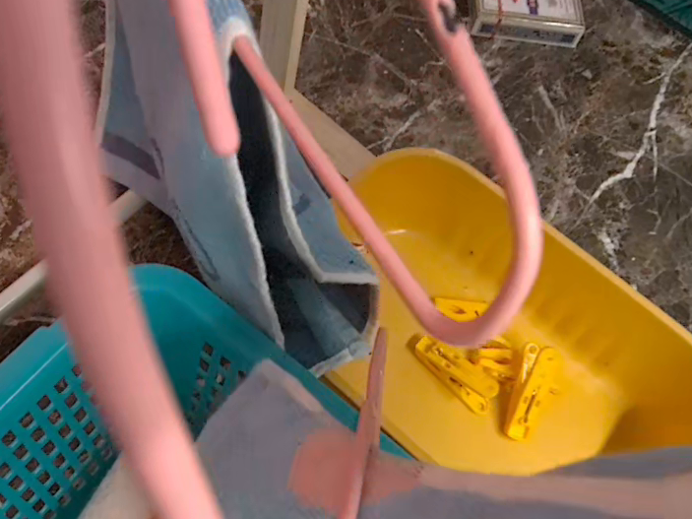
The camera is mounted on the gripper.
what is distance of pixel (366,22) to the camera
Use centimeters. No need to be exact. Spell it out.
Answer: fifty-seven centimetres
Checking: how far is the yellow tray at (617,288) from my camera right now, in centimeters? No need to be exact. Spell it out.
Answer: forty-one centimetres
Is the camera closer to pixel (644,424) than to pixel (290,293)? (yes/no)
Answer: no
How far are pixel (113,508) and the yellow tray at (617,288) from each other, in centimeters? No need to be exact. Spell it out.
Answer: thirty centimetres
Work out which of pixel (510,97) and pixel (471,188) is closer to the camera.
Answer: pixel (471,188)
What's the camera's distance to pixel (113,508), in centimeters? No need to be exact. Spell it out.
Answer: twenty-eight centimetres
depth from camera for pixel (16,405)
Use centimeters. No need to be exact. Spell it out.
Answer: twenty-six centimetres
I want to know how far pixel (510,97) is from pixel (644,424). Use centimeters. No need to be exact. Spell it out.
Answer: twenty-six centimetres
